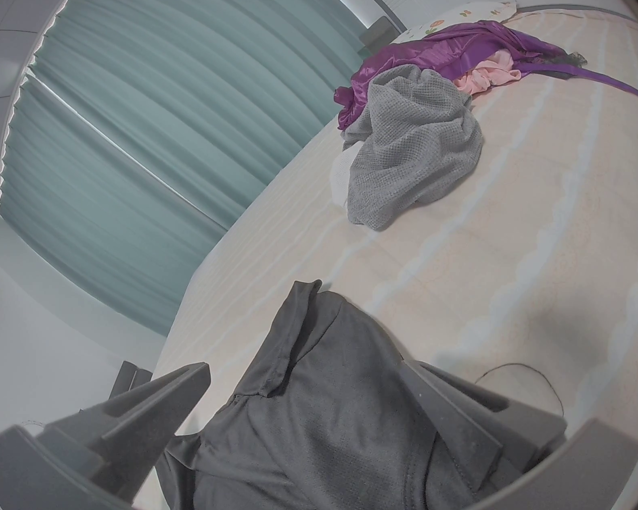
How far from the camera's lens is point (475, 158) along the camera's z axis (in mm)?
176

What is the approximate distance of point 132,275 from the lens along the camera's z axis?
145.8cm

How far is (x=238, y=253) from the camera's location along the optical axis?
2.074ft

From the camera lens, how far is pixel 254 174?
1324 mm

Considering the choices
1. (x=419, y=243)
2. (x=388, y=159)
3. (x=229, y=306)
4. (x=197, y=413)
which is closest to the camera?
(x=419, y=243)

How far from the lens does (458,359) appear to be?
0.358 ft

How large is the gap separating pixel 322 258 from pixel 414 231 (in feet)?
0.415

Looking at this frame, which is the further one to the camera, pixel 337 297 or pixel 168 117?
pixel 168 117

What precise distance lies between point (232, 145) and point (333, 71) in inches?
32.49

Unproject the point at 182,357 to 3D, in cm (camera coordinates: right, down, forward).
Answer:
(-37.6, 28.5, 46.8)

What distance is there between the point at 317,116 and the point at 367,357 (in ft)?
4.739

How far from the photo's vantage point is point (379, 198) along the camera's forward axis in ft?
0.673

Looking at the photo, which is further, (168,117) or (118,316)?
(118,316)

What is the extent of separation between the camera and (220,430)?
189 millimetres

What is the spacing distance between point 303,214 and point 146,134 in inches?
55.87

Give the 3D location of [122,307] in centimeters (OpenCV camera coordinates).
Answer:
(-205.4, 54.0, 159.4)

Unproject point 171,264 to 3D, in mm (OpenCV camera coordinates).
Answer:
(-1237, 71, 1507)

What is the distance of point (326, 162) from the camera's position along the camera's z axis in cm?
53.9

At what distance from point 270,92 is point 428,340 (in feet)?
4.807

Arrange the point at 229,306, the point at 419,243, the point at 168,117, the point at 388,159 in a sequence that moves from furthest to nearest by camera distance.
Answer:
1. the point at 168,117
2. the point at 229,306
3. the point at 388,159
4. the point at 419,243

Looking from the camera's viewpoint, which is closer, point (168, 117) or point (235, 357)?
point (235, 357)

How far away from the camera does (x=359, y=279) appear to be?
8.30 inches

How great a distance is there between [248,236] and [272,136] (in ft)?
2.919
